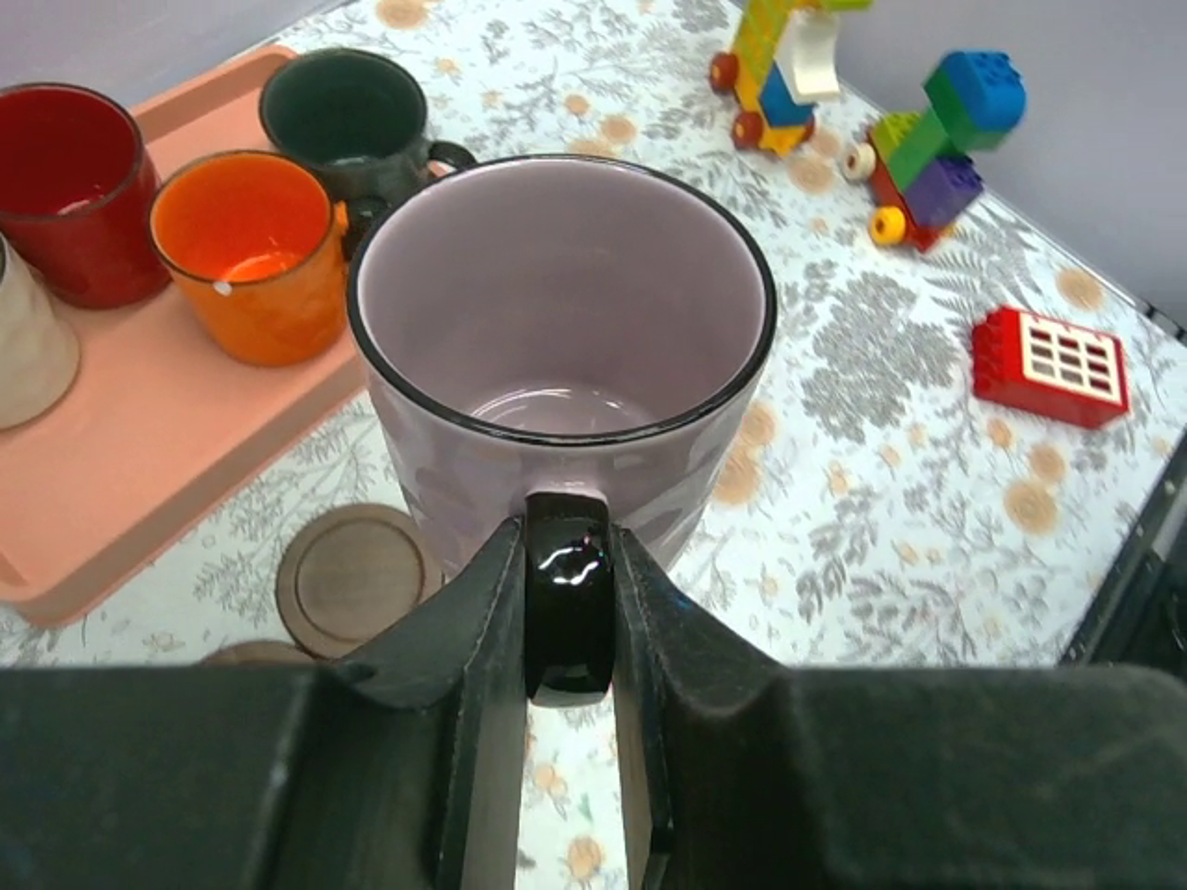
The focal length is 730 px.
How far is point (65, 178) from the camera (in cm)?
41.4
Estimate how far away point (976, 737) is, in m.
0.032
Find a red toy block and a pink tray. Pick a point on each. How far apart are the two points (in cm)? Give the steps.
Red toy block: at (1045, 366), depth ≈ 50.6 cm
Pink tray: at (167, 425), depth ≈ 40.5 cm
Gap across the image ≈ 56.0 cm
Depth gap = 50.6 - 40.5 = 10.1 cm
Straight-line distance = √(gap across the image² + depth gap²) = √(56.0² + 10.1²) = 56.9 cm
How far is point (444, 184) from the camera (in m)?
0.169
